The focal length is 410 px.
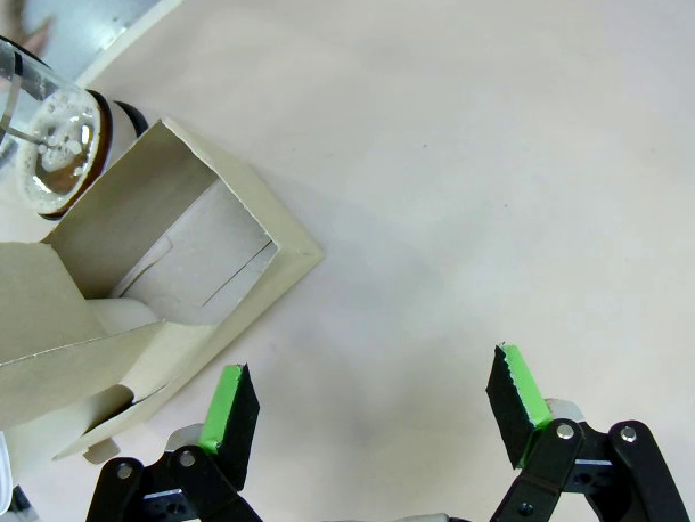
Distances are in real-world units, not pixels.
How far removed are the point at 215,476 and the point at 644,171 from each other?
279 mm

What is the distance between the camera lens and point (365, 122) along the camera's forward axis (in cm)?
24.3

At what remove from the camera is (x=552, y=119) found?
22.6cm

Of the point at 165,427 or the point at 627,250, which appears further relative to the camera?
the point at 165,427

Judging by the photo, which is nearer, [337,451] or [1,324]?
[1,324]

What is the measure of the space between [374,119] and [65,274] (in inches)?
7.61

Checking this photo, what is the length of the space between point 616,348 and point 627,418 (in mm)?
49

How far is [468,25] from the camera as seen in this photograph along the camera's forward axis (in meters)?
0.236

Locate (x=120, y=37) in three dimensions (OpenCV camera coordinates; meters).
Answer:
(-0.194, -0.191, 0.279)

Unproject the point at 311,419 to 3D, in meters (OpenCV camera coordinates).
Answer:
(-0.022, 0.097, 0.238)

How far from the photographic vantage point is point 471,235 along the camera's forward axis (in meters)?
0.230

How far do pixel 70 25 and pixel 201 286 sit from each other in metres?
0.308

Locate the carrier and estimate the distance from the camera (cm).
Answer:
[155,206], 22.3 cm

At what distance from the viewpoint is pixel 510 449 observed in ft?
0.341

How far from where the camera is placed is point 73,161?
0.189 metres

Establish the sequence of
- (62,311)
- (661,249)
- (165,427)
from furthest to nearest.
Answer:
(165,427), (661,249), (62,311)

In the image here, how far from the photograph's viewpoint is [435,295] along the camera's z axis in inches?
9.11

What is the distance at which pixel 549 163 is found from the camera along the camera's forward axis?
0.737 ft
